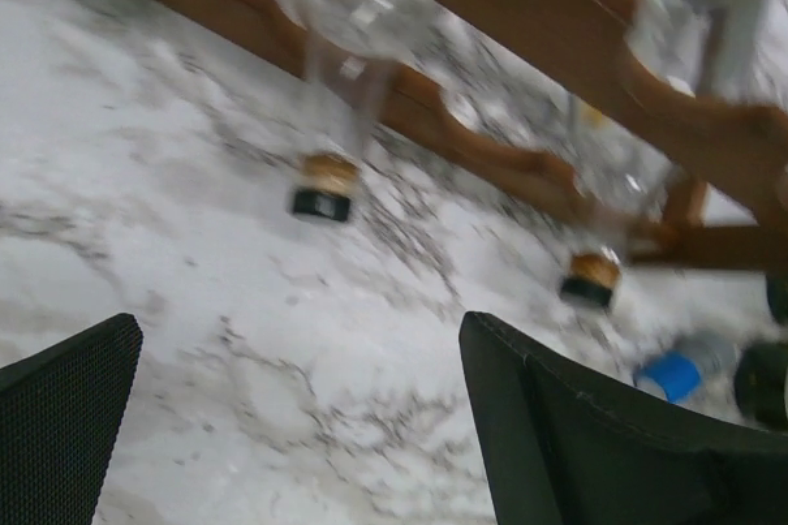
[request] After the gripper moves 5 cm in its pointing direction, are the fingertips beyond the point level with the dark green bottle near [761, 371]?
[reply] no
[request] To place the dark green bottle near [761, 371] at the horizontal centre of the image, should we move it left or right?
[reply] left
